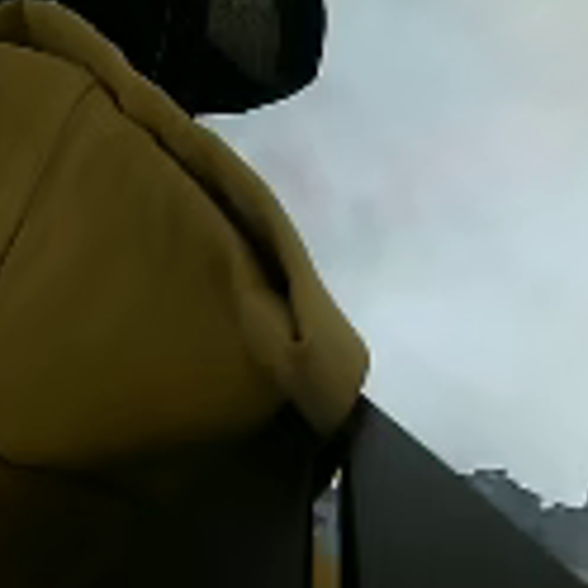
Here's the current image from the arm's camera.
Depth of pixel [585, 358] from the viewer?
A: 468 millimetres B: 250 millimetres
Answer: A: 468 millimetres
If I'm looking through this camera, how far away is pixel [277, 2]?
A: 411 millimetres B: 759 millimetres C: 222 millimetres
Answer: A: 411 millimetres
Which lies at a shorter distance from the camera: pixel [187, 78] or pixel [519, 78]?
A: pixel [519, 78] B: pixel [187, 78]
Answer: B: pixel [187, 78]
How far does the camera sit from pixel [561, 97]?
A: 315 millimetres B: 483 millimetres
Answer: B: 483 millimetres
Pixel [481, 391] is how far from the camera?
A: 449 millimetres B: 217 millimetres C: 647 millimetres D: 312 millimetres
Answer: A: 449 millimetres
Would pixel [277, 26] be more than 200 millimetres from the camera in this shot?
A: No B: Yes
Answer: B: Yes
